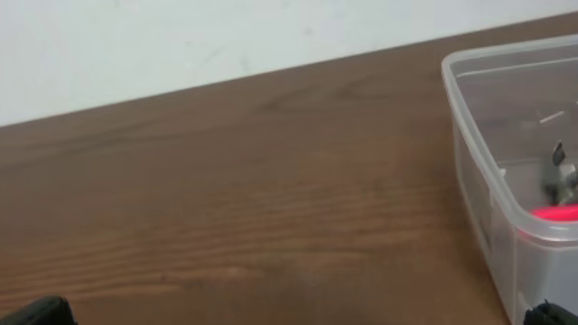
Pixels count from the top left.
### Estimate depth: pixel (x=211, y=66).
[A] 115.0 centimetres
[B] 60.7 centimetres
B

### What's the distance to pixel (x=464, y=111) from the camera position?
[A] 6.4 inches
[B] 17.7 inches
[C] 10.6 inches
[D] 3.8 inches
C

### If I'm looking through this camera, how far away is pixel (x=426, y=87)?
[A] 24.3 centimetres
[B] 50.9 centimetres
B

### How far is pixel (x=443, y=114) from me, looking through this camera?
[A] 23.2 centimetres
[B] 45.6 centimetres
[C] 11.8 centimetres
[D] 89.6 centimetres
B

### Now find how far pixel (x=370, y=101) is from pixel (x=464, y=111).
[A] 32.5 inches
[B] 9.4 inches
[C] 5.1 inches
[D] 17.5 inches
B

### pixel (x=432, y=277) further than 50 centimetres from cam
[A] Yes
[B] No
B

